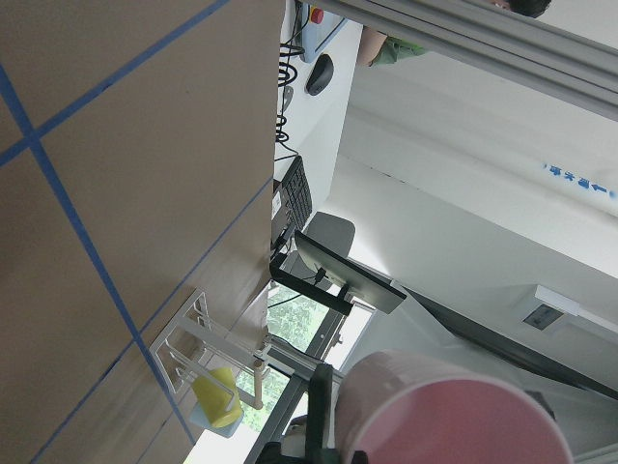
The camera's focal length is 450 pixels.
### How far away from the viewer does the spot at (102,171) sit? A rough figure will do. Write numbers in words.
Four hundred forty-five millimetres

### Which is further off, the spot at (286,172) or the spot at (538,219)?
The spot at (538,219)

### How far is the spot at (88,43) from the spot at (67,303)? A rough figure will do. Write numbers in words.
Two hundred seventy-two millimetres

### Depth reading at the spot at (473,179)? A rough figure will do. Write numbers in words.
Two thousand four hundred eighty-nine millimetres

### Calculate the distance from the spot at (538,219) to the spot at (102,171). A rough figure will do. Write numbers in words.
Two thousand three hundred ninety-three millimetres

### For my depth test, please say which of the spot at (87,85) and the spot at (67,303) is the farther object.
The spot at (67,303)

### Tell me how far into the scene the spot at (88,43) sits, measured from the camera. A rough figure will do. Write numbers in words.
Three hundred sixty-one millimetres

